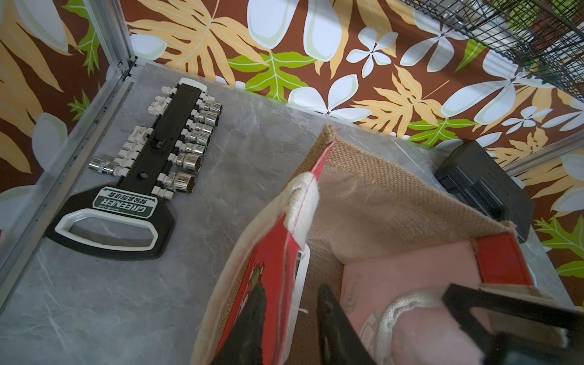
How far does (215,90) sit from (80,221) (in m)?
0.313

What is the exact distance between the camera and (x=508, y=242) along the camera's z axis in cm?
16.6

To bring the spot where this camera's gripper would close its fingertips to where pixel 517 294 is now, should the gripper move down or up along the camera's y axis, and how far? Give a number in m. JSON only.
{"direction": "down", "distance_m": 0.020}

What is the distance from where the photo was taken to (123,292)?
9.90 inches

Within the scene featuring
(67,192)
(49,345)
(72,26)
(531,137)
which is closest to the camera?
(49,345)

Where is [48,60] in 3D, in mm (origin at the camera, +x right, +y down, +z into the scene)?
(-343, -159, 288)

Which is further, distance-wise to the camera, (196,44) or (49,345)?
(196,44)

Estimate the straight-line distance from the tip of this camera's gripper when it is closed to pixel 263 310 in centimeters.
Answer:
1.4

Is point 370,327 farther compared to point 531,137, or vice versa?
point 531,137

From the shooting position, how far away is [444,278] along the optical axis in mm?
192

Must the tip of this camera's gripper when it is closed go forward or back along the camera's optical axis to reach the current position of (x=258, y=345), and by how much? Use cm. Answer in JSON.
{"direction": "back", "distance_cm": 1.7}

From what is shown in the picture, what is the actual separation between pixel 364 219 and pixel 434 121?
51.9 cm

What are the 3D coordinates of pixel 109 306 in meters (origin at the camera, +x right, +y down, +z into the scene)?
(-0.215, 0.140, 0.242)

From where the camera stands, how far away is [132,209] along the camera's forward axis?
10.90 inches

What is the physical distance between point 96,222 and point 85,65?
0.894 ft

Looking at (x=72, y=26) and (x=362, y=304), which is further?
(x=72, y=26)

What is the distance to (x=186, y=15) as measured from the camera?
1.233 feet

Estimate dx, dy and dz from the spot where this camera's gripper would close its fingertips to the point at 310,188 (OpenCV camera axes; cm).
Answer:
(1.1, -4.6, 2.3)

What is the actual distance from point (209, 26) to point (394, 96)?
0.439 m

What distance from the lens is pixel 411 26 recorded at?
0.383 metres

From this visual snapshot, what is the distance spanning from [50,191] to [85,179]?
0.265 ft

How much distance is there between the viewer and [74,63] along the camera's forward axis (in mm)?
332

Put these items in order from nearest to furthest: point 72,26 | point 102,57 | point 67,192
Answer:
1. point 67,192
2. point 72,26
3. point 102,57

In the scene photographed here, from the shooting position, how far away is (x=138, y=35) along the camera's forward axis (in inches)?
15.98

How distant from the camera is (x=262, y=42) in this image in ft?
1.352

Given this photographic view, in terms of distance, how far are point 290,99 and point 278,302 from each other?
19.59 inches

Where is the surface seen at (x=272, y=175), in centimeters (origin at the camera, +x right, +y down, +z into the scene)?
(-3.5, -1.0, 39.8)
